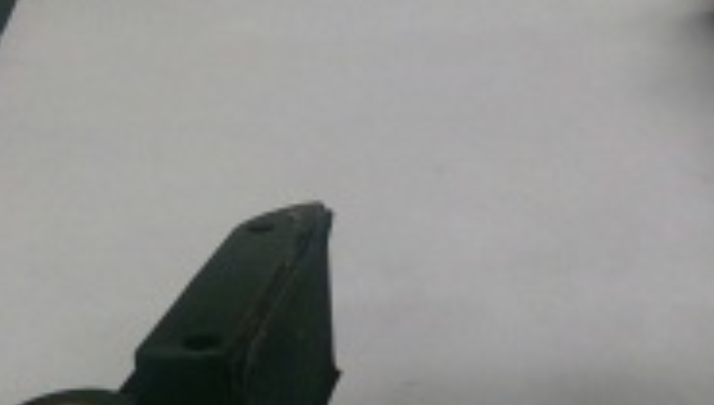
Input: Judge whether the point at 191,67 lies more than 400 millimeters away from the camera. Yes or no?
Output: No.
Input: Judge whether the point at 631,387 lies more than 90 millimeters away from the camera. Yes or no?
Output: Yes.
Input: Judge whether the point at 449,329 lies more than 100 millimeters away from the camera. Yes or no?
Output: Yes.
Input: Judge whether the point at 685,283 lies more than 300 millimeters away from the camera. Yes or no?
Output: No.
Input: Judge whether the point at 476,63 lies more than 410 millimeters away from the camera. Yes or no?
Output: No.
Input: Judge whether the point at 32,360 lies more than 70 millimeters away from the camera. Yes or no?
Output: Yes.
